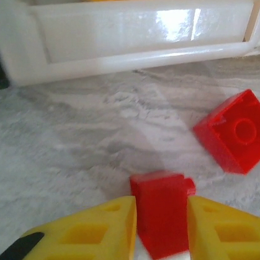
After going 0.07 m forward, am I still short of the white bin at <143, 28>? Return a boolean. false
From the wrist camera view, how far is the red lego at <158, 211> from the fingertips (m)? ~0.004 m
